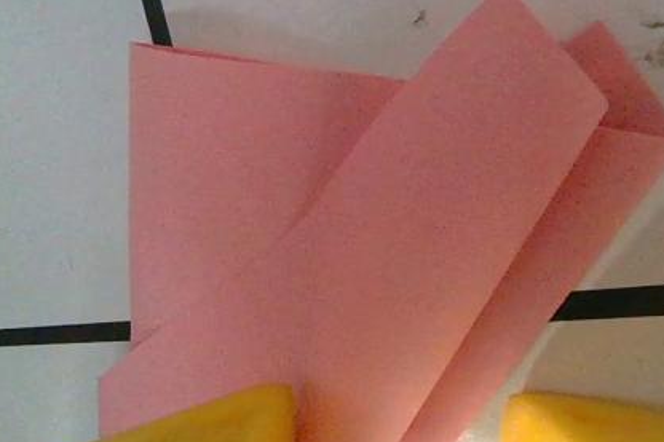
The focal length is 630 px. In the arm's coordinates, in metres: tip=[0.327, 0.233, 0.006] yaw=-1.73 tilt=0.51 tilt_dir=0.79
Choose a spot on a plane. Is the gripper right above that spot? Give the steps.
Plane: pixel (411, 256)
Where the gripper would land: (407, 414)
Offset right in the image ≈ 0.005 m
Offset up in the image ≈ 0.027 m
Image right, in the arm's axes = (cos(yaw), sin(yaw)) = (cos(-1.73), sin(-1.73)) = (-0.159, -0.987)
Image up, in the arm's axes = (-sin(yaw), cos(yaw)) = (0.987, -0.159)
Move = offset right * image right + offset up * image up = 0.005 * (-0.159, -0.987) + 0.027 * (0.987, -0.159) = (0.026, -0.009) m
Goal = tip + move = (0.327, 0.233) + (0.026, -0.009) = (0.353, 0.224) m
Length of the move = sqrt(0.026^2 + (-0.009)^2) = 0.028 m
Lined up (within 0.02 m)? 0.028 >= 0.02, so no
